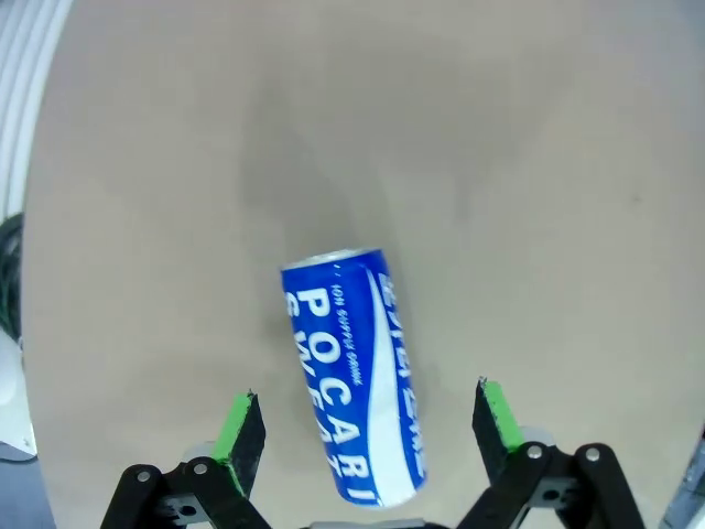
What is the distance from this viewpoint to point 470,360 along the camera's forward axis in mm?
234

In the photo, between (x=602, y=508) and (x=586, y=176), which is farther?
(x=586, y=176)

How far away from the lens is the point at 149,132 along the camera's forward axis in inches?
8.19

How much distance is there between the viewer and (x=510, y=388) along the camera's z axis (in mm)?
238

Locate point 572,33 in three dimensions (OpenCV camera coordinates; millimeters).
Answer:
(158, -172, 225)

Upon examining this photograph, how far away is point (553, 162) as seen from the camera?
23.0cm

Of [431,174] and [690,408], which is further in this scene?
[690,408]

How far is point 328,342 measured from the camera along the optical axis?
169 millimetres

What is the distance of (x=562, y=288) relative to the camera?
9.30 inches

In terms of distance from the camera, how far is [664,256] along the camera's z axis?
0.243 m

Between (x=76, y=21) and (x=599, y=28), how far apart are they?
0.383 meters

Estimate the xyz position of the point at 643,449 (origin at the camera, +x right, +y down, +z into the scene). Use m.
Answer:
(0.245, 0.150, 0.255)

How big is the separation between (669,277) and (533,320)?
13.3cm

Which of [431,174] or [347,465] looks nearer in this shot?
[347,465]

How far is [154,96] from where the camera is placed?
20.6 centimetres

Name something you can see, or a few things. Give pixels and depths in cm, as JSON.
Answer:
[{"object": "can", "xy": [355, 375], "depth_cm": 17.0}]

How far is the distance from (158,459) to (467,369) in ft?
0.683

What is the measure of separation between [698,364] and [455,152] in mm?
288
